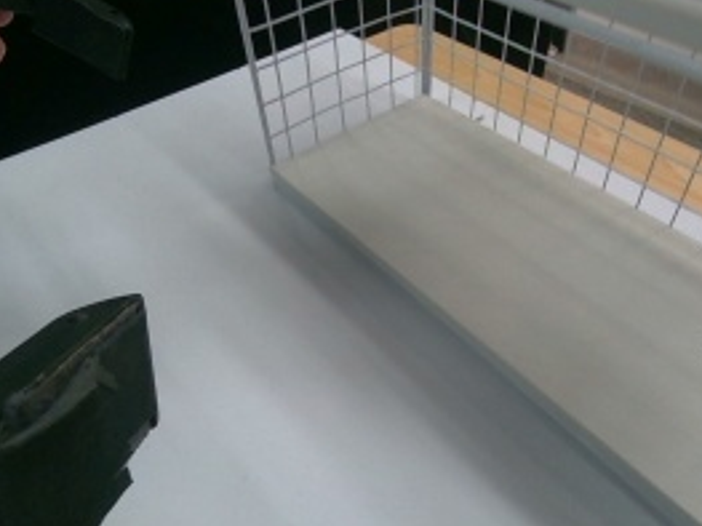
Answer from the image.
Query: Identify the one closer to the camera: the spot at pixel (561, 209) or the spot at pixel (433, 393).
Result: the spot at pixel (433, 393)
Query: Identify the one closer to the camera: the spot at pixel (599, 6) or the spot at pixel (126, 257).
Result: the spot at pixel (599, 6)
Query: Identify the one closer to the camera: the spot at pixel (332, 177) or the spot at pixel (644, 249).
Result: the spot at pixel (644, 249)
Query: Work out how far the spot at pixel (455, 297) is from the camera's viewpoint.
Result: 32.9 cm
